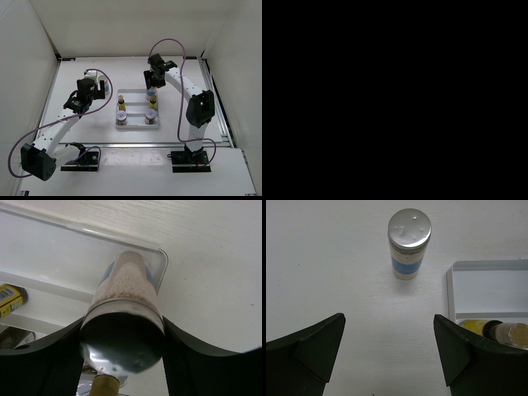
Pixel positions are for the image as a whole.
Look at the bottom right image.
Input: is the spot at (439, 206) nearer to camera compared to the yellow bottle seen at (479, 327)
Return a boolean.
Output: False
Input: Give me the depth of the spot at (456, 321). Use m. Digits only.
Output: 0.326
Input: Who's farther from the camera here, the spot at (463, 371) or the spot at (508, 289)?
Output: spot at (508, 289)
